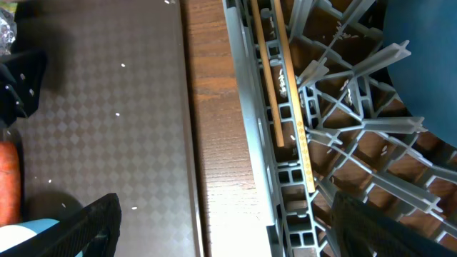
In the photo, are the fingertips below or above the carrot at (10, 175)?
below
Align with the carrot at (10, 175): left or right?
left
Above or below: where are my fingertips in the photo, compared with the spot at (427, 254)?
above
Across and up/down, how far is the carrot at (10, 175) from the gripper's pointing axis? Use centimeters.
left by 28.8 / down by 11.4
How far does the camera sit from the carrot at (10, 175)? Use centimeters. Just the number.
30.5
